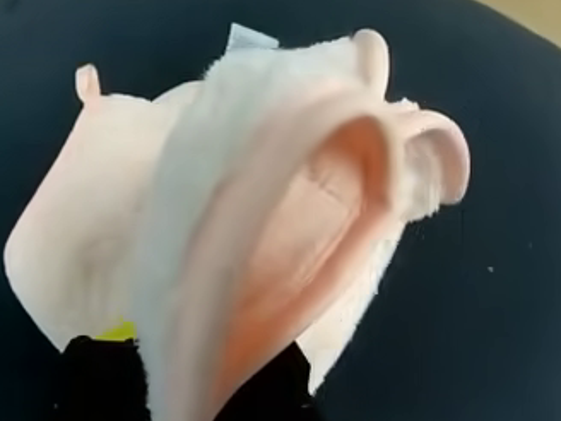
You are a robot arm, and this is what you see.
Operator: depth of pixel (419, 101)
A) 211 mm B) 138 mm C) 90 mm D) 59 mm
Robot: A) 211 mm
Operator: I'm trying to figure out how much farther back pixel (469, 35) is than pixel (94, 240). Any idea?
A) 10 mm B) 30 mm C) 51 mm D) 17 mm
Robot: C) 51 mm
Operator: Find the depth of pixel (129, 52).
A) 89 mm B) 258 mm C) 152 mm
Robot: B) 258 mm
